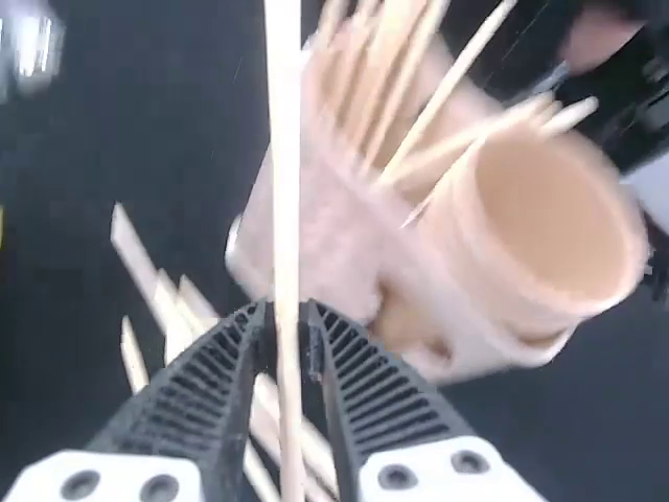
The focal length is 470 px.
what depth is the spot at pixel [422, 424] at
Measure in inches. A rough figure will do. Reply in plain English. The camera sees the spot at pixel [422, 424] at a depth of 3 inches.
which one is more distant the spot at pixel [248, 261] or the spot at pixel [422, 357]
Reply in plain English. Of the spot at pixel [248, 261] and the spot at pixel [422, 357], the one farther from the camera is the spot at pixel [248, 261].
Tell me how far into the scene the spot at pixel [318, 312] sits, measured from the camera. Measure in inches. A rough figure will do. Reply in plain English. The image puts the spot at pixel [318, 312] at a depth of 5 inches.
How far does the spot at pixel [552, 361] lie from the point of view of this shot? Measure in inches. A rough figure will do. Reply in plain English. Looking through the camera, the spot at pixel [552, 361] is about 14 inches away.
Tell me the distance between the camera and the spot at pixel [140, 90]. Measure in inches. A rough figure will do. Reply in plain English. Measured from the camera, the spot at pixel [140, 90] is 13 inches away.
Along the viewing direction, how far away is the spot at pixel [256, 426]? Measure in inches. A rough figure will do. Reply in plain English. The spot at pixel [256, 426] has a depth from the camera of 11 inches.
